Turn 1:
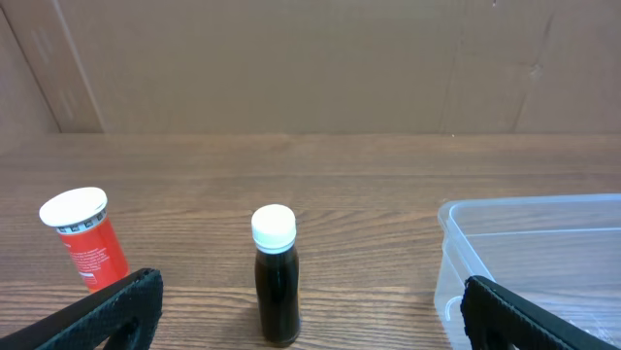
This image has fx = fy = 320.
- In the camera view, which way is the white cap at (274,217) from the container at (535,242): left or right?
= left
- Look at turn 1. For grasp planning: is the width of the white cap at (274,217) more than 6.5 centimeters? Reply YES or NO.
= NO
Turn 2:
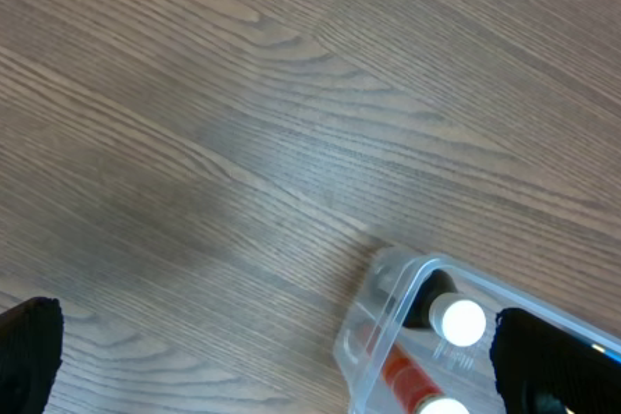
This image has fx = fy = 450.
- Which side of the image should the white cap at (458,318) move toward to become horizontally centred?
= left
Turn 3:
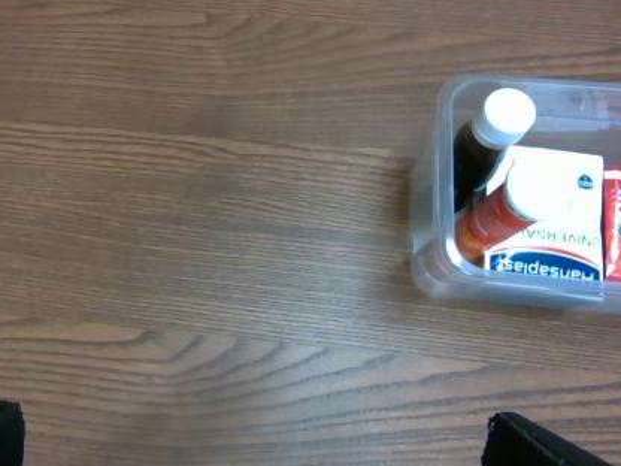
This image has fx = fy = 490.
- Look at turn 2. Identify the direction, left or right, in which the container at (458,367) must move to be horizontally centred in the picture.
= left
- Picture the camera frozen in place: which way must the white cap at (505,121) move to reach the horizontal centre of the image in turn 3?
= left
